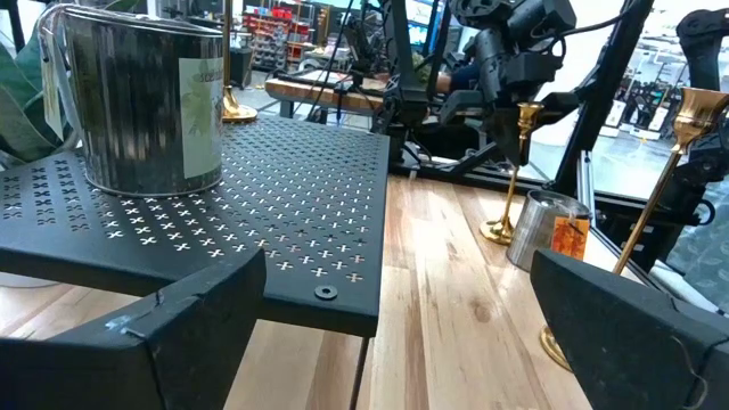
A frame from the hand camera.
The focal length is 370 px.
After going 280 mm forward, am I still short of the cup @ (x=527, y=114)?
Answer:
Yep.
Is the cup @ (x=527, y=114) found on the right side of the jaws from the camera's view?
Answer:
Yep.
